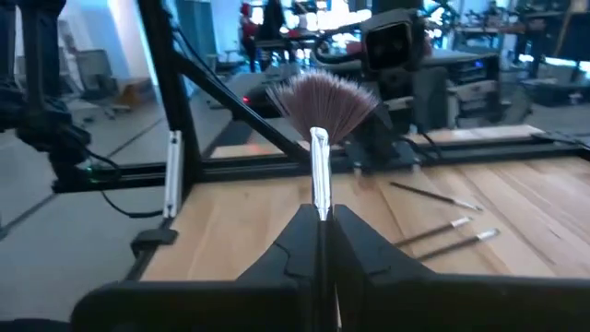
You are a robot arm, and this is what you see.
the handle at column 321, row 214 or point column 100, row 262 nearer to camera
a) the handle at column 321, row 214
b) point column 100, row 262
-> a
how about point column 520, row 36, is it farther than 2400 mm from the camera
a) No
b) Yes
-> b
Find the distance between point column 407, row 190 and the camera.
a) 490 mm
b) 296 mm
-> a
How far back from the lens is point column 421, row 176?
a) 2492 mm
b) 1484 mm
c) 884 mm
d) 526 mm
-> d
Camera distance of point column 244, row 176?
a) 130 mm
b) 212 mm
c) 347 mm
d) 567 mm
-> d
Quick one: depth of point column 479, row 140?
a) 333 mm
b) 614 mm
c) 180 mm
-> b
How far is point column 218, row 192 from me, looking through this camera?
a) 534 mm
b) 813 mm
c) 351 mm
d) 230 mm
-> a
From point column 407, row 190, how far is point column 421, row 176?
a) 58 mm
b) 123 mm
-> a
